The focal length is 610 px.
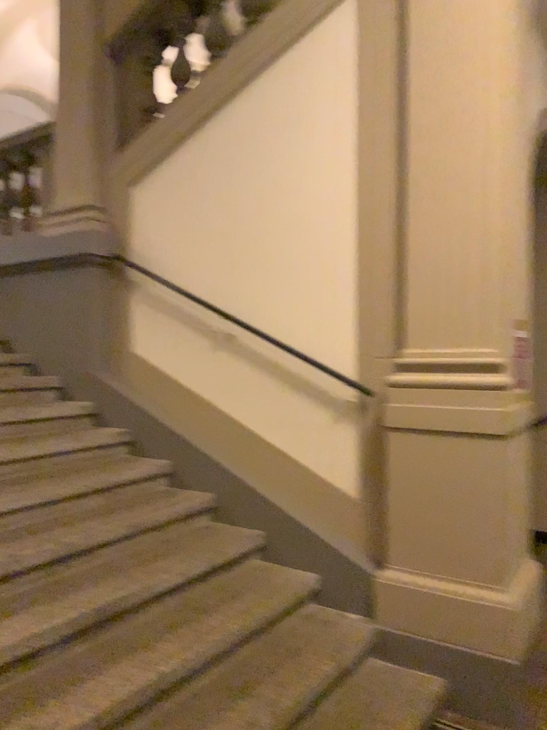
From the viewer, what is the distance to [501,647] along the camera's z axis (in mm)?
2494

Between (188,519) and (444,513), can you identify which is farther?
(188,519)

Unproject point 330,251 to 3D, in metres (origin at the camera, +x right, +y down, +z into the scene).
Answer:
(0.30, -0.54, 3.09)

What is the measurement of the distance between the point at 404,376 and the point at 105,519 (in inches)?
60.0

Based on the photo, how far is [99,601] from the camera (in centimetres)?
232

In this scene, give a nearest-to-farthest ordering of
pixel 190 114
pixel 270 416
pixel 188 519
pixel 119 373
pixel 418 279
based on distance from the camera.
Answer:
pixel 418 279, pixel 188 519, pixel 270 416, pixel 190 114, pixel 119 373

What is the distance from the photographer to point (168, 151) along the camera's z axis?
3.72m

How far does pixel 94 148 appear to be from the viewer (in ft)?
13.1

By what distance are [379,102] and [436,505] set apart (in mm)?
1856

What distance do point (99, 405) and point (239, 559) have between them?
4.63ft

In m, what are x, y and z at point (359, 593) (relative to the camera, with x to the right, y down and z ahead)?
(0.41, 1.10, 2.84)

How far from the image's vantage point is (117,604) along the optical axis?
7.79 feet

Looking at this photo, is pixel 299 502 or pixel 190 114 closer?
pixel 299 502

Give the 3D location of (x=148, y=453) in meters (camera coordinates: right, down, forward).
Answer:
(-0.72, 0.56, 3.53)

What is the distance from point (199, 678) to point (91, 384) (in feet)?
7.04

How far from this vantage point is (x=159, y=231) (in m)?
3.77

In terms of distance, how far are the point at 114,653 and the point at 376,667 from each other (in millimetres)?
1116

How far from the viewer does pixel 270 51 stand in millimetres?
3227

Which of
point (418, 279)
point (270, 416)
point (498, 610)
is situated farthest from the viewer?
point (270, 416)

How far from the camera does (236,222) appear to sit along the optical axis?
11.2 feet

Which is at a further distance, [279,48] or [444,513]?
[279,48]

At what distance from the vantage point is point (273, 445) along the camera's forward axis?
3301 millimetres

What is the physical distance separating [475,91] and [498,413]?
1.37 m
